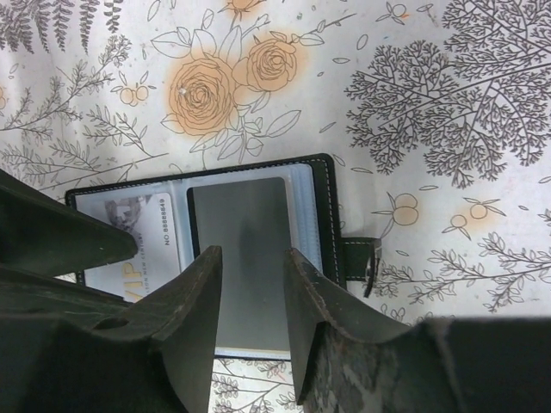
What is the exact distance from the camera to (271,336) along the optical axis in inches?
7.37

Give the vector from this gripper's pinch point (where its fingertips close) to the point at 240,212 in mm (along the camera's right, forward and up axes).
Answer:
(-8, 37, 17)

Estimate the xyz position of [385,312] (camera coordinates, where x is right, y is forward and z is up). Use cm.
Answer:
(5.2, 18.1, -5.1)

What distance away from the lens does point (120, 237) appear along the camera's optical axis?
0.190m

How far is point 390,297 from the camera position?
0.180 metres

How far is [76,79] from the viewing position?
8.68 inches

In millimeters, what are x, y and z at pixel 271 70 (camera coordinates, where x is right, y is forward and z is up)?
(-2, 188, 69)

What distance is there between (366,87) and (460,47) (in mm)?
41

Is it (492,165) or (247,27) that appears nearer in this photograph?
(492,165)

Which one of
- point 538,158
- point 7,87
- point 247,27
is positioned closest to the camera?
point 538,158

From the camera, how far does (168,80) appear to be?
204 mm

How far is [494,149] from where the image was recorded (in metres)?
0.165

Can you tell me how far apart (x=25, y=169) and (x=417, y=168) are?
0.239 m

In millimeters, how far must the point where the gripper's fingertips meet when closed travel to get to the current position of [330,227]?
48

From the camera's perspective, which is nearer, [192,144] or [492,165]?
[492,165]

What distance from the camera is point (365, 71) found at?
0.580ft

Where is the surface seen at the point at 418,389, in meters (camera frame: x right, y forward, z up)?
(0.015, 0.040, -0.019)

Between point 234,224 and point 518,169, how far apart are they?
0.422 feet

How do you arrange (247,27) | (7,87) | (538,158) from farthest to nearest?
1. (7,87)
2. (247,27)
3. (538,158)

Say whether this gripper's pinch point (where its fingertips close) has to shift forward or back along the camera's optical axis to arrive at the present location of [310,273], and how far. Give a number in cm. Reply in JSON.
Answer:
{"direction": "back", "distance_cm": 3.6}

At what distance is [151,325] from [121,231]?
135 millimetres

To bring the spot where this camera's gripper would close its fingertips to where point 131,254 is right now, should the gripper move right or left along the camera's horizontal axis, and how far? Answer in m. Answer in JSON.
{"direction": "left", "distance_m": 0.068}

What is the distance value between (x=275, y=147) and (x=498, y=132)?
99 millimetres

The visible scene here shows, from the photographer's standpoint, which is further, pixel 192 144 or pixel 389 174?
pixel 192 144

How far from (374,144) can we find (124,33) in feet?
0.506

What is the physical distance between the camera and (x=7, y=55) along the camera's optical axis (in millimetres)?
234

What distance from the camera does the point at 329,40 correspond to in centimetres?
18.0
